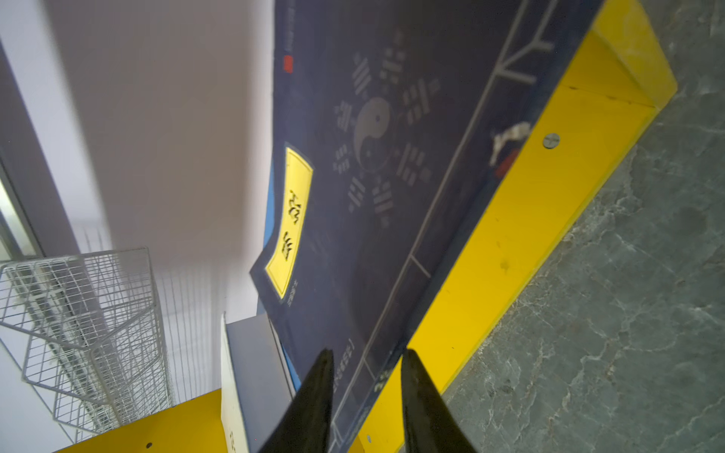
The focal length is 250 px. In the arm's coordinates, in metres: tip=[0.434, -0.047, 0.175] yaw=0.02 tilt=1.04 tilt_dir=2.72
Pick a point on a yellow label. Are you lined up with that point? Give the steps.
Yellow label: pixel (298, 170)
Going straight down, the gripper lands at: (386, 353)
Gap right in the picture ≈ -0.073 m
Gap up in the picture ≈ 0.070 m
Picture right, in the arm's axes = (cos(yaw), sin(yaw)) = (cos(0.02), sin(0.02)) = (1.000, 0.020)
Picture up, in the arm's axes = (-sin(yaw), cos(yaw)) = (-0.020, 1.000)
Move = gap right · picture right + gap up · picture up = -0.073 · (1.000, 0.020) + 0.070 · (-0.020, 1.000) = (-0.074, 0.069) m
New position = tip + move = (0.434, -0.047) + (-0.074, 0.069) = (0.360, 0.022) m
Length of the move = √((-0.074)² + 0.069²) = 0.101 m
Lined up (within 0.02 m)? 0.101 ≥ 0.02, so no
